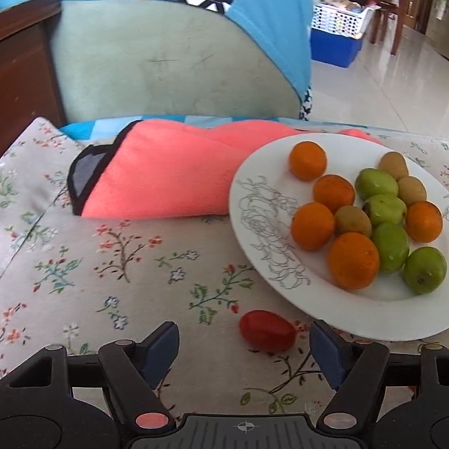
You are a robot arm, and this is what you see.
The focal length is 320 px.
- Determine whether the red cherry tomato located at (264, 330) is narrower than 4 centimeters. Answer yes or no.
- Yes
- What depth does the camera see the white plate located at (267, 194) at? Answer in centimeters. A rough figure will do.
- About 23 centimeters
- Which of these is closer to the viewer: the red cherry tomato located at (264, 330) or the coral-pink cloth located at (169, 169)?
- The red cherry tomato
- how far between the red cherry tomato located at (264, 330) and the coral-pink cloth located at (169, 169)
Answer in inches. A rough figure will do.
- About 6 inches
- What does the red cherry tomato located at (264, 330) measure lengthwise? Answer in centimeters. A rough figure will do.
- About 3 centimeters
